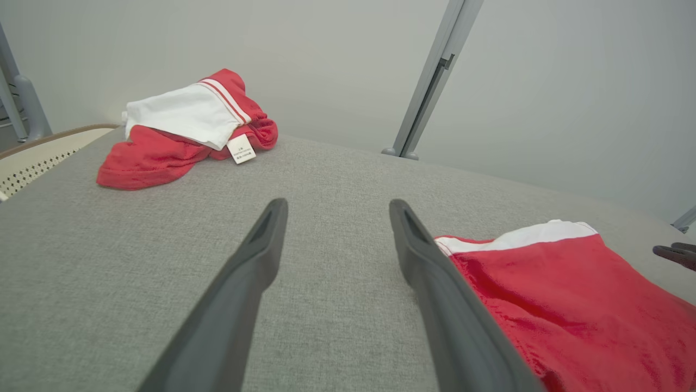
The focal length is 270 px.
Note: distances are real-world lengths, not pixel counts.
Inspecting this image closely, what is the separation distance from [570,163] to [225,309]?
984 mm

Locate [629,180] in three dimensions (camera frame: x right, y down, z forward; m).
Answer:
(0.877, -0.022, 0.788)

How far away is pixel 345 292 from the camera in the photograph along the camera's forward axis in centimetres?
21.5

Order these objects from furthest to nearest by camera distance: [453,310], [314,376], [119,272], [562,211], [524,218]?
[562,211] → [524,218] → [119,272] → [314,376] → [453,310]

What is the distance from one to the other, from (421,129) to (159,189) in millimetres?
620

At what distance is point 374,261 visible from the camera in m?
0.246

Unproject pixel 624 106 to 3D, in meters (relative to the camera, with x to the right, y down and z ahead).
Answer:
(0.719, -0.210, 0.657)

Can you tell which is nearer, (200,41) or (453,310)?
(453,310)

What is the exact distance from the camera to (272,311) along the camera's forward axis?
0.631 ft

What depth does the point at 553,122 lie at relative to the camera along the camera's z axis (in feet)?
2.264

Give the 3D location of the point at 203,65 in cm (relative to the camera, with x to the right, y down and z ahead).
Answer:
(-34.2, -28.9, 61.7)

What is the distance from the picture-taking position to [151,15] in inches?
21.82

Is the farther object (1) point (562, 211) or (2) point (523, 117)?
(2) point (523, 117)

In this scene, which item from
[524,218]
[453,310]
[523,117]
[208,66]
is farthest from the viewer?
[523,117]

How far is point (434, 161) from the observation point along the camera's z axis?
77.4 cm

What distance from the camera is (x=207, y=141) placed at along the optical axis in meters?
0.297

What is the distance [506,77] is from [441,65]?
0.159m

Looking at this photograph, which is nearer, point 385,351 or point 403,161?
point 385,351

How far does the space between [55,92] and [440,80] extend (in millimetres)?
994

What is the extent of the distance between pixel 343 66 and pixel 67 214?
0.555 metres

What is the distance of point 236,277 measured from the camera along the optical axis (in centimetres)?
6.8

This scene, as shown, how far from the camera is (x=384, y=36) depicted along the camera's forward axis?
0.582 metres

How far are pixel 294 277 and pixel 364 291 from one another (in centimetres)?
5.9
